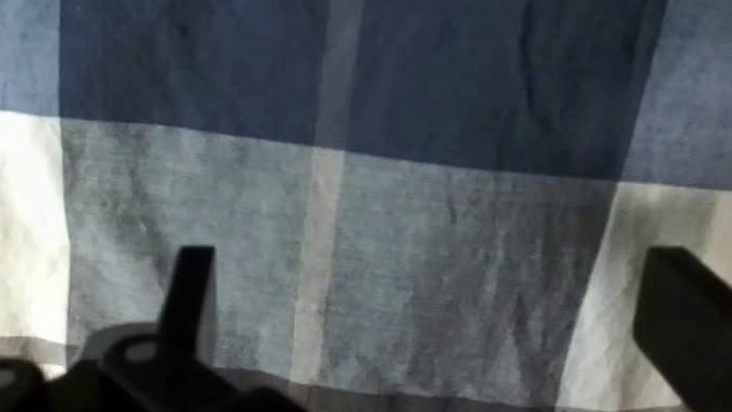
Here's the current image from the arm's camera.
Find the broad navy-grey-cream plaid cloth duvet. Give the pixel, then the depth in centimetres. (209,39), 20.8 centimetres
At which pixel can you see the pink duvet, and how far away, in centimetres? No pink duvet in view
What is the distance between point (684,213) and point (152,313), measured point to point? Answer in centimetres. Approximately 15.7 centimetres
